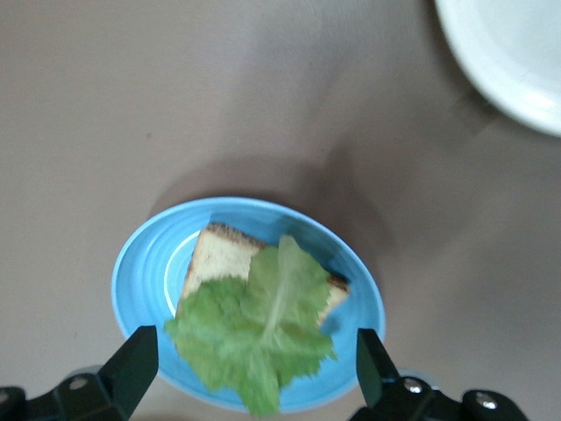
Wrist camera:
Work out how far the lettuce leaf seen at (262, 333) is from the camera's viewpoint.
18.7 centimetres
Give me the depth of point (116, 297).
25.3 centimetres
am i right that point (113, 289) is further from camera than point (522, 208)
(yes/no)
yes
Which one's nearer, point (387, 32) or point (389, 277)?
point (387, 32)
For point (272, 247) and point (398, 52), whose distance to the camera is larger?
point (272, 247)
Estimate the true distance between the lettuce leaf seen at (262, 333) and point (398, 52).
16.9 centimetres
